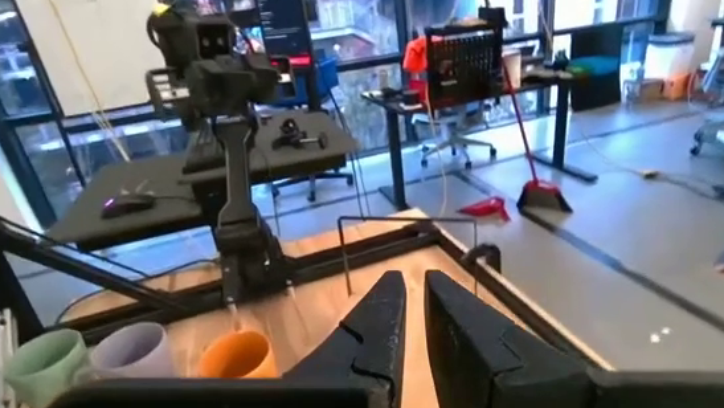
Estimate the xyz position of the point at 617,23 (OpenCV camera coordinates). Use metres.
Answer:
(2.465, -1.742, 4.071)

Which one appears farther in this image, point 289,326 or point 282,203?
point 282,203

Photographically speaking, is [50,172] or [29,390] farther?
[50,172]

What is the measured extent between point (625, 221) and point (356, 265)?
225.8 cm

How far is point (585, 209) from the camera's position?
104.79 inches

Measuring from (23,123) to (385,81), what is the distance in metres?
2.634

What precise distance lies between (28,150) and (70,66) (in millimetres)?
731

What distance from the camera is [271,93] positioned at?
1.648ft

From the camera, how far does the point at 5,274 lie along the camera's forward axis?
64.8 centimetres

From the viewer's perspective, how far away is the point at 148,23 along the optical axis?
53.8 centimetres

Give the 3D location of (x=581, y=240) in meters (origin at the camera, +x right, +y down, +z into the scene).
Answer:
(1.233, 0.205, 2.359)

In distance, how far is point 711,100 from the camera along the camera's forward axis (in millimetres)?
3956

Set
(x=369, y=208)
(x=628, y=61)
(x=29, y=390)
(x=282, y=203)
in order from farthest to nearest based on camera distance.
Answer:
1. (x=628, y=61)
2. (x=282, y=203)
3. (x=369, y=208)
4. (x=29, y=390)

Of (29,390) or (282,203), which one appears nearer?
(29,390)

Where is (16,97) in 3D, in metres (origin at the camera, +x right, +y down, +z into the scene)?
(-2.297, -0.707, 2.916)

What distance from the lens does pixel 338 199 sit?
3.216 meters

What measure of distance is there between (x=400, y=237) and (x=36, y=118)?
3131 mm

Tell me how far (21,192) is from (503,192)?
3.407 m

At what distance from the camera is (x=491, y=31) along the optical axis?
7.571 feet

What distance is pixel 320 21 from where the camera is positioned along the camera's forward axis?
344.2 cm

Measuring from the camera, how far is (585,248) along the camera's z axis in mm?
2286

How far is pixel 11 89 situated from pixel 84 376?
10.524ft

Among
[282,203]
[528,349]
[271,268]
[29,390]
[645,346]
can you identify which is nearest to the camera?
[528,349]
